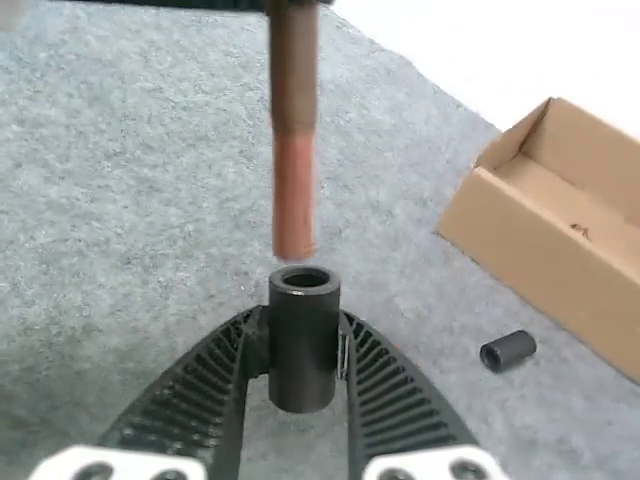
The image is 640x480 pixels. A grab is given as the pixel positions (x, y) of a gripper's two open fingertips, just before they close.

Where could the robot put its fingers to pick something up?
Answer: [[487, 328], [523, 380]]

